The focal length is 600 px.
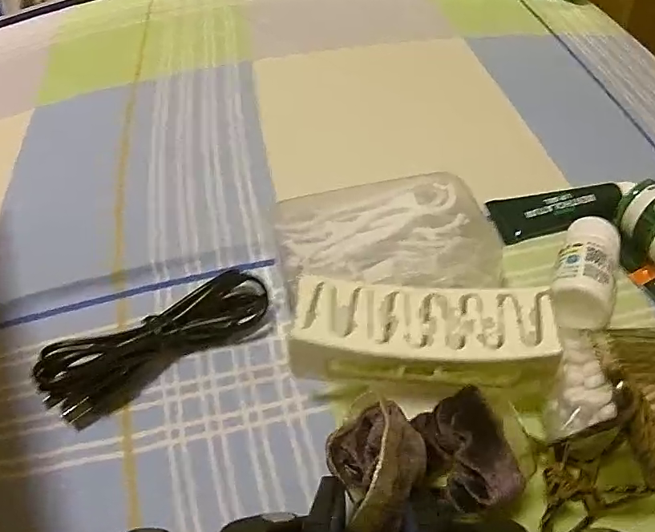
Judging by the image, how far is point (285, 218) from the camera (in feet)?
0.79

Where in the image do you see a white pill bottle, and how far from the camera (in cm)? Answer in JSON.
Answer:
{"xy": [585, 273], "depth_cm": 21.7}

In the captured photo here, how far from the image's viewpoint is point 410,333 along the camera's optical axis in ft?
0.59

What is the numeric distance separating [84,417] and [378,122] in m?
0.21

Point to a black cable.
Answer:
[147, 349]

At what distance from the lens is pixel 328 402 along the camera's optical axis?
8.33 inches

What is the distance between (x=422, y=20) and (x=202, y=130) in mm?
195

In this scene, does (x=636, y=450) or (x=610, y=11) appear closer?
(x=636, y=450)

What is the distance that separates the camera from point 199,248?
10.36 inches

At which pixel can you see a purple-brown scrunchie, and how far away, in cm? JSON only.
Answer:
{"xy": [379, 477], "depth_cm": 12.9}

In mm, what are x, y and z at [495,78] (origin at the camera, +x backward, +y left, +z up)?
(-360, -105, 123)

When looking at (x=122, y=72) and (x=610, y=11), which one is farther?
(x=610, y=11)

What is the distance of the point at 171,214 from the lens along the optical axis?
0.914ft

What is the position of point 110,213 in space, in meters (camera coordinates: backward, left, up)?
(-0.281, 0.107, 0.028)

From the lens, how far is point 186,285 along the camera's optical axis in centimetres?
24.9

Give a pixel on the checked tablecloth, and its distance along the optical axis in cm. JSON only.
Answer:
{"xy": [373, 102], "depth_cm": 33.9}

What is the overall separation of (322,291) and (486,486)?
0.262 ft

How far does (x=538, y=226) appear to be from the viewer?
27.0 cm

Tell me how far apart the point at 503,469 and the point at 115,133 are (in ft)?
0.92

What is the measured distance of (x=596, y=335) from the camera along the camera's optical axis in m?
0.19

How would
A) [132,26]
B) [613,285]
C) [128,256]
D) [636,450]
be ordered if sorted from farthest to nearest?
1. [132,26]
2. [128,256]
3. [613,285]
4. [636,450]
